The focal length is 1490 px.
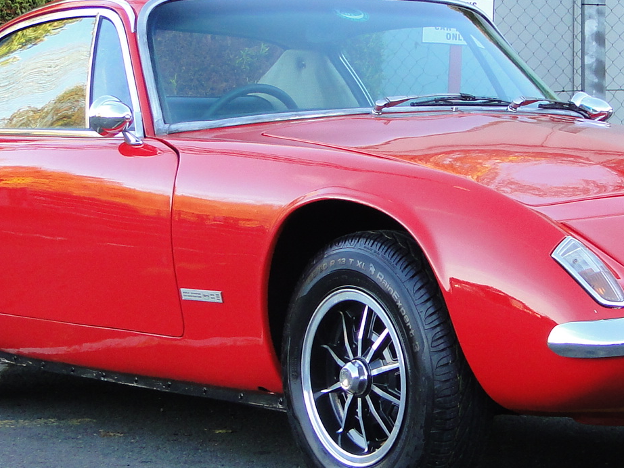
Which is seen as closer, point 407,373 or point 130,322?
point 407,373

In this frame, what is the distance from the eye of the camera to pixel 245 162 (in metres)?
3.89

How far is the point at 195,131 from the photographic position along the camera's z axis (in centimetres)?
428

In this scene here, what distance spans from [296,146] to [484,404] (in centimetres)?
90

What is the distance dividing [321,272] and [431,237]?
0.37m

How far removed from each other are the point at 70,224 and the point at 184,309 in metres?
0.56

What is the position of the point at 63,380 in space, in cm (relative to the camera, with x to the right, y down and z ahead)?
(-98, 58, 598)

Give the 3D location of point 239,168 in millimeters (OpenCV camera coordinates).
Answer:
(-188, -172, 3895)

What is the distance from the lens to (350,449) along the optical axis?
3.66 metres

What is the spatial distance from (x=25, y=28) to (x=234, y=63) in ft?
3.57

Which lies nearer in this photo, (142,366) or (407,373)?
(407,373)

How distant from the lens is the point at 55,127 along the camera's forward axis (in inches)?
188

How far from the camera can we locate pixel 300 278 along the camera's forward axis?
148 inches

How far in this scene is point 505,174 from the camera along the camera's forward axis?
3.44m

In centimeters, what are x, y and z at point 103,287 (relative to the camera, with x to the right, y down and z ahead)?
(-59, 15, 430)

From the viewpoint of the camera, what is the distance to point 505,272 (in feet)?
10.5

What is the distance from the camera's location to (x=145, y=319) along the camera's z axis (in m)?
4.18

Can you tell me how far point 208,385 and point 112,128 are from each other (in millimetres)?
792

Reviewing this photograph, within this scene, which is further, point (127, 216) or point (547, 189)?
point (127, 216)

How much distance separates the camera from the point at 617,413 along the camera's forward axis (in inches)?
128

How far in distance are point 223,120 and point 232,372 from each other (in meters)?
0.78
